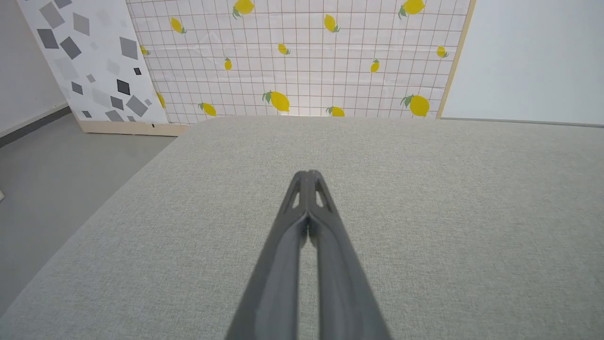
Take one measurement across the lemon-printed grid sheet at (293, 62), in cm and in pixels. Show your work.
Actual size ~ 125.3 cm
Edges: (146, 62), (452, 62)
Apparent size = 452 - 146 = 306 px
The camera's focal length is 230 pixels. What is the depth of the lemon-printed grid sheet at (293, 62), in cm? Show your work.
Depth = focal length * actual size / apparent size = 230 * 125.3 / 306 = 94.2 cm
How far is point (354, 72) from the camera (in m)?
0.924
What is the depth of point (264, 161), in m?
0.372
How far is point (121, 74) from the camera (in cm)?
103.1
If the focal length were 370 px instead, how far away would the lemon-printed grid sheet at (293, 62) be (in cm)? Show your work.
Depth = focal length * actual size / apparent size = 370 * 125.3 / 306 = 151.5 cm
